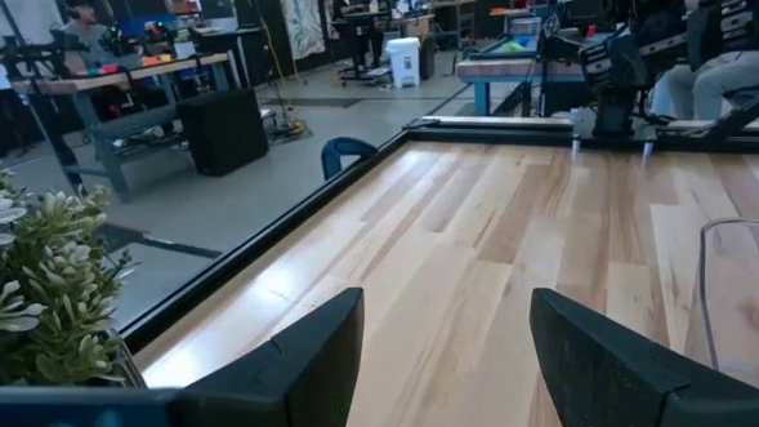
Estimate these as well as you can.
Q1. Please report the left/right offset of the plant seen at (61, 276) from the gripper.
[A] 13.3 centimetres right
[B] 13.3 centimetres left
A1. [B] 13.3 centimetres left

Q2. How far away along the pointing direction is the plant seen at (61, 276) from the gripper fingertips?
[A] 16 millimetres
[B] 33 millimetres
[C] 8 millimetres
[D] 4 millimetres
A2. [B] 33 millimetres

